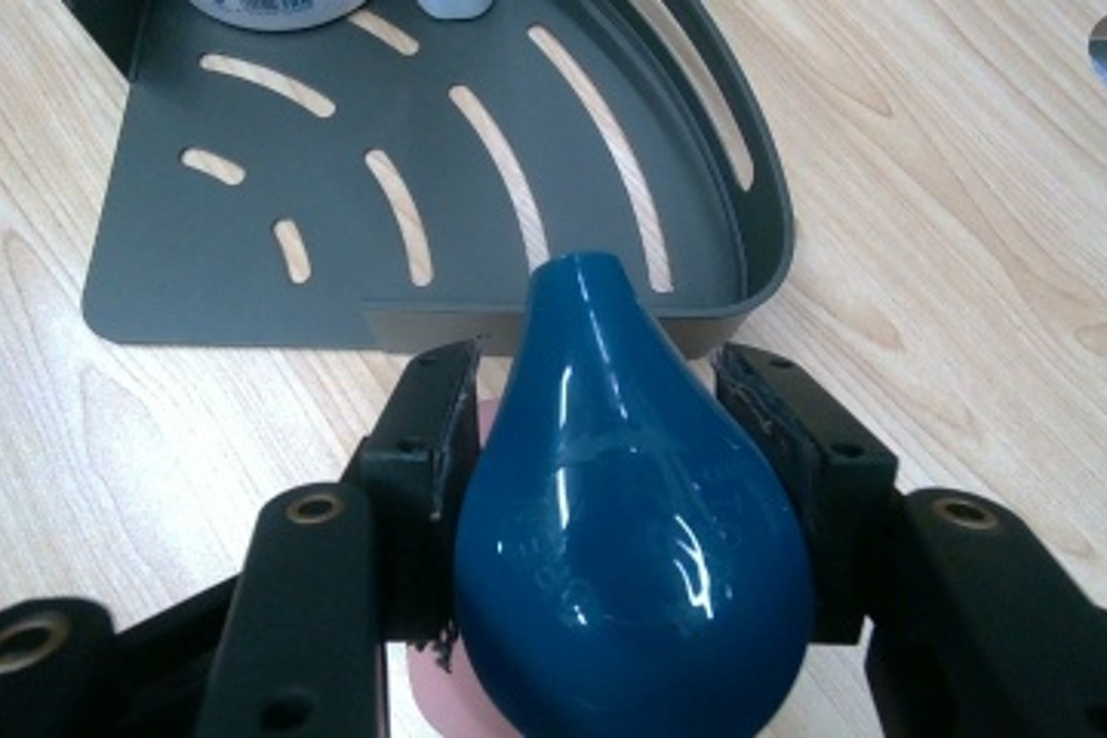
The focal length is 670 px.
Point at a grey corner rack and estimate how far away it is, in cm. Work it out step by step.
Pixel: (195, 284)
Edges: (112, 178), (782, 178)
Apparent size = 782 − 112 = 670 px
Actual size ≈ 22.4 cm
Depth = focal length × actual size ÷ apparent size = 670 × 22.4 ÷ 670 = 22.4 cm
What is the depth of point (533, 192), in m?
0.237
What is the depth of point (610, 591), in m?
0.068
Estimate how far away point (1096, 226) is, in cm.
23.9
